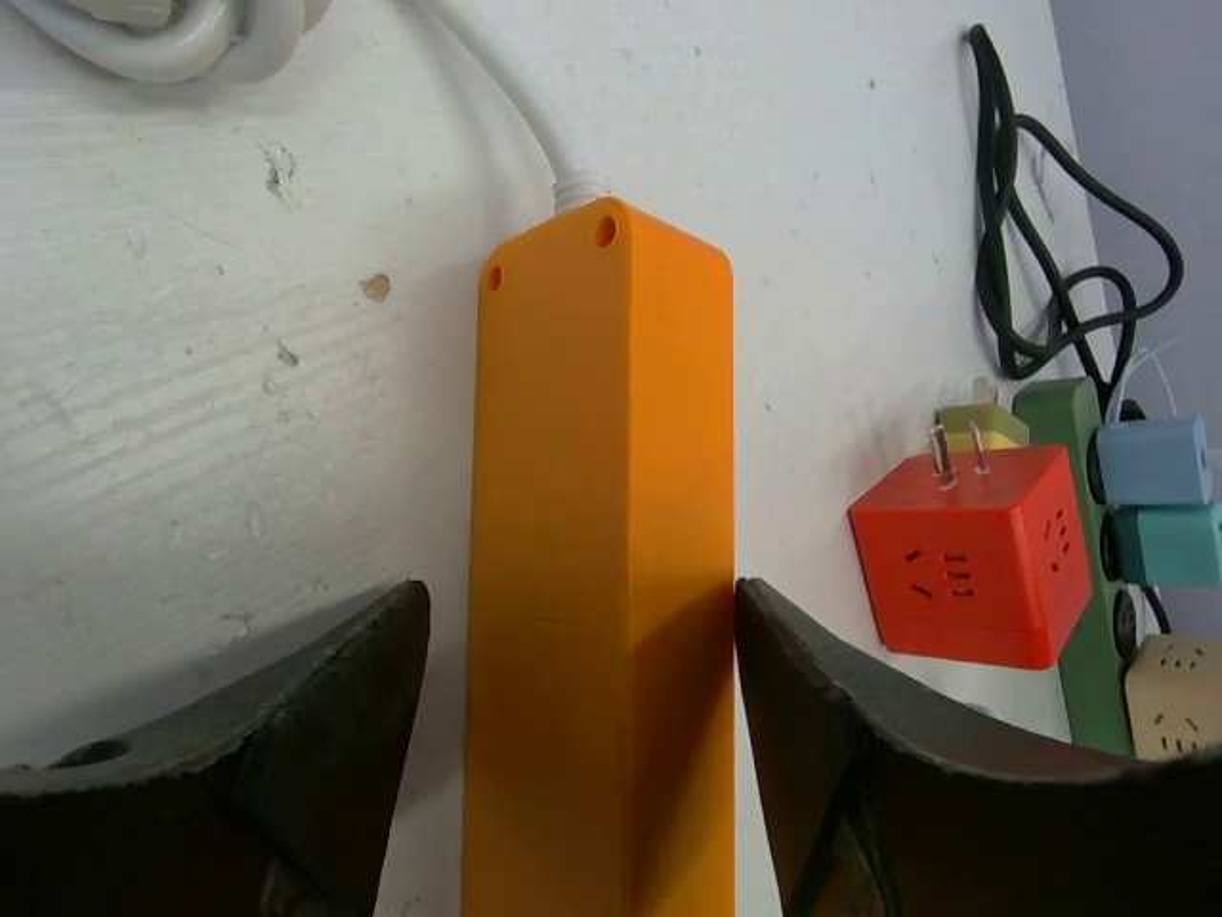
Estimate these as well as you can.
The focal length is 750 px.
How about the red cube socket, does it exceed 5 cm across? Yes
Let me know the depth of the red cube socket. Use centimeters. Approximately 24.2 cm.
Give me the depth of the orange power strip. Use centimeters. Roughly 13.0 cm from the viewpoint.
